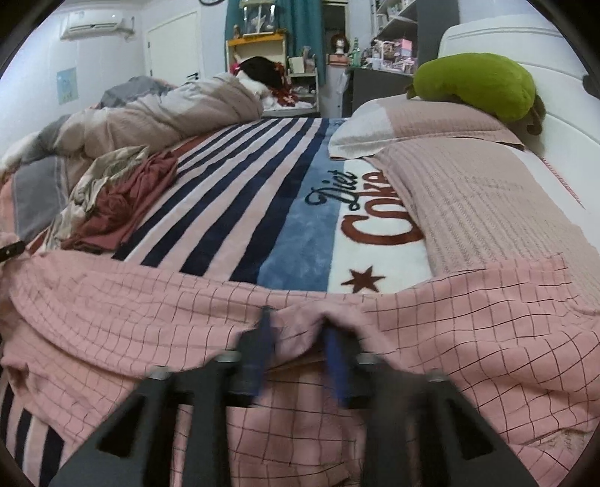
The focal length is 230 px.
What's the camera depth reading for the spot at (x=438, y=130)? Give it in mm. 356 mm
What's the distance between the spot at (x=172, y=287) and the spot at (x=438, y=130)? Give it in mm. 527 mm
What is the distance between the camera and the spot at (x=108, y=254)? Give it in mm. 258 mm
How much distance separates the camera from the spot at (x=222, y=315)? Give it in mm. 181 mm
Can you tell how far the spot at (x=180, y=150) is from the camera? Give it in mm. 631 mm
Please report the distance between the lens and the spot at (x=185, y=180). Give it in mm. 433 mm
